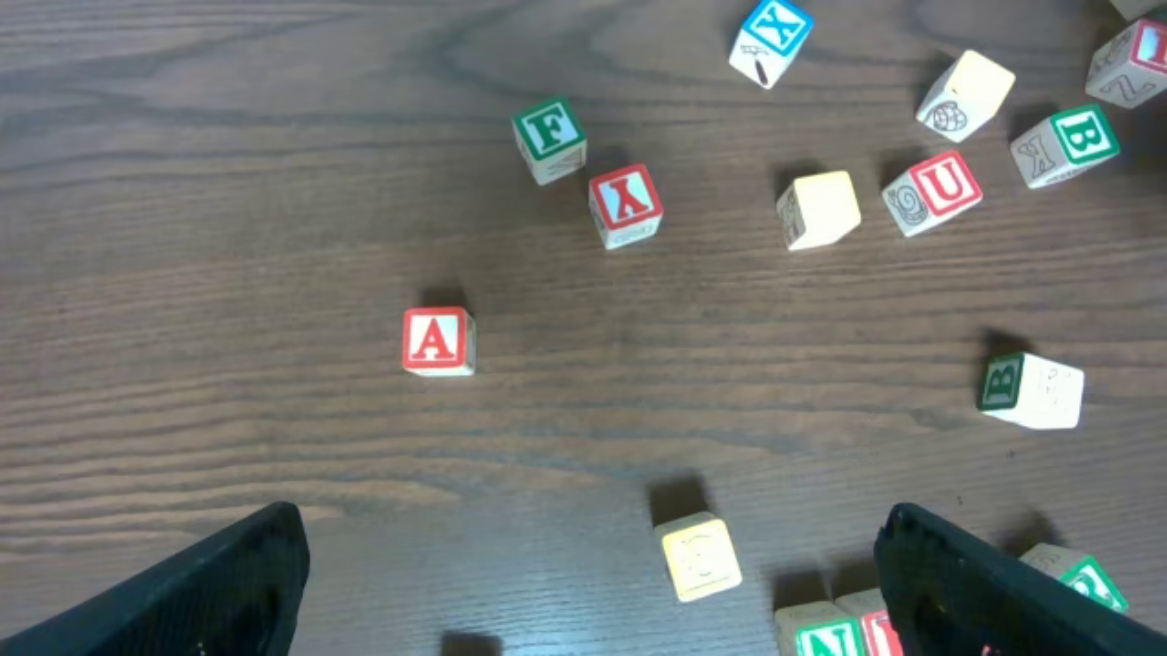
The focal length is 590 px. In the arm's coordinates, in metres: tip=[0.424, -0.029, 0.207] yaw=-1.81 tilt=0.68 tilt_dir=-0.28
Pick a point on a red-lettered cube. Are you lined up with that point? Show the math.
Red-lettered cube: pixel (440, 336)
Spot straight below the gripper: (572, 486)
Gap right in the picture ~ -0.065 m
Gap up in the picture ~ 0.072 m
Picture right, in the arm's axes = (cos(yaw), sin(yaw)) = (cos(-1.81), sin(-1.81)) = (-0.237, -0.972)
Picture up, in the arm's axes = (-sin(yaw), cos(yaw)) = (0.972, -0.237)
Move = gap right * picture right + gap up * picture up = -0.065 * (-0.237, -0.972) + 0.072 * (0.972, -0.237) = (0.085, 0.046) m
Target = tip + move = (0.424, -0.029) + (0.085, 0.046) = (0.509, 0.017) m
Length of the move = sqrt(0.085**2 + 0.046**2) = 0.097 m
Lined up (within 0.02 m)? 0.097 >= 0.02, so no
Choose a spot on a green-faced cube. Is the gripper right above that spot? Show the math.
Green-faced cube: pixel (549, 130)
Spot straight below the gripper: (572, 486)
Gap right in the picture ~ -0.014 m
Gap up in the picture ~ 0.181 m
Picture right, in the arm's axes = (cos(yaw), sin(yaw)) = (cos(-1.81), sin(-1.81)) = (-0.237, -0.972)
Picture up, in the arm's axes = (-sin(yaw), cos(yaw)) = (0.972, -0.237)
Move = gap right * picture right + gap up * picture up = -0.014 * (-0.237, -0.972) + 0.181 * (0.972, -0.237) = (0.179, -0.029) m
Target = tip + move = (0.424, -0.029) + (0.179, -0.029) = (0.603, -0.058) m
Length of the move = sqrt(0.179**2 + (-0.029)**2) = 0.181 m
Lined up (within 0.02 m)? 0.181 >= 0.02, so no
